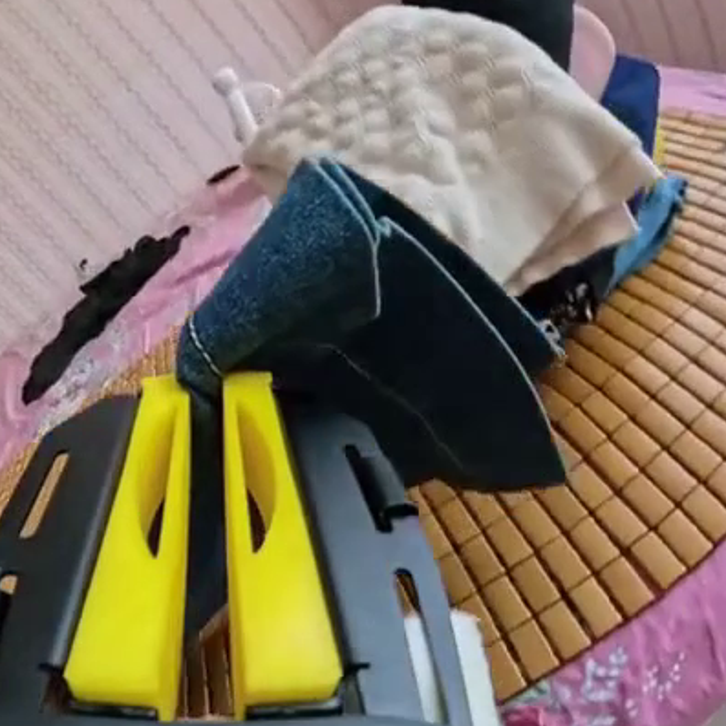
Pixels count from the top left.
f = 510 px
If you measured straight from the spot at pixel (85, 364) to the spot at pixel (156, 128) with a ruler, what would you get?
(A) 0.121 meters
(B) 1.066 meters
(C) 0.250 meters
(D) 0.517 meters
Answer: (B) 1.066 meters
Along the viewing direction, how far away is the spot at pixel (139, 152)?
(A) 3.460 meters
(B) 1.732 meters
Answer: (B) 1.732 meters
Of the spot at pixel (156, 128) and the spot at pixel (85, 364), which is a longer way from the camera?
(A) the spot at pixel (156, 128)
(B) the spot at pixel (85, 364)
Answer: (A) the spot at pixel (156, 128)
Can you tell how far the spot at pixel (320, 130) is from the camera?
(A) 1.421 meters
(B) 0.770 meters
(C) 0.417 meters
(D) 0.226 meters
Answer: (C) 0.417 meters
